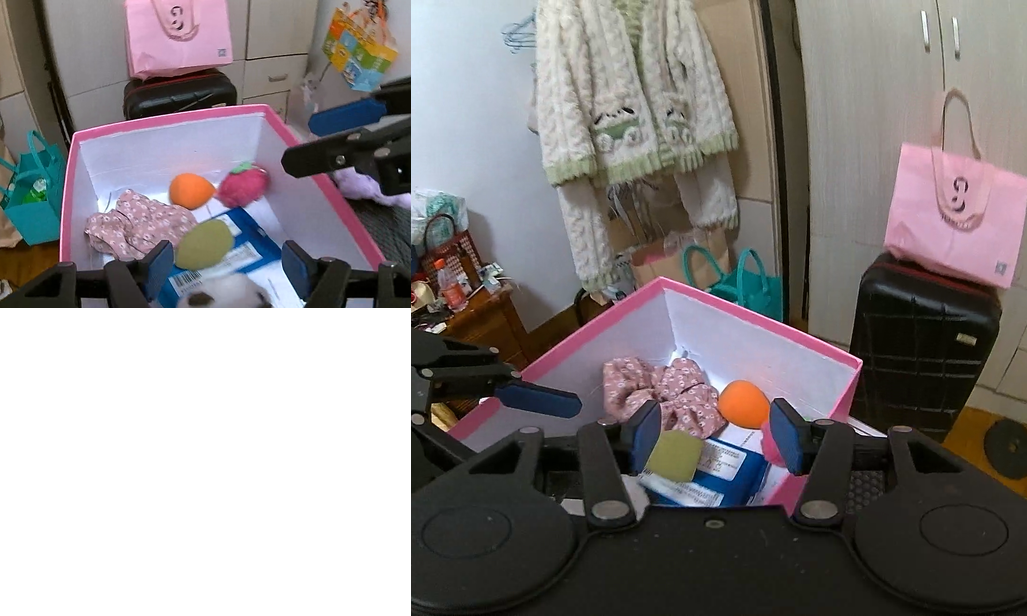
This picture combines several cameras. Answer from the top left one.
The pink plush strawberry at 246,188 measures 5.9 centimeters across.
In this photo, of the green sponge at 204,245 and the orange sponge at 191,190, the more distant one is the orange sponge.
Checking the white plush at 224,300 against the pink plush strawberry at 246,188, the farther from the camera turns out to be the pink plush strawberry.
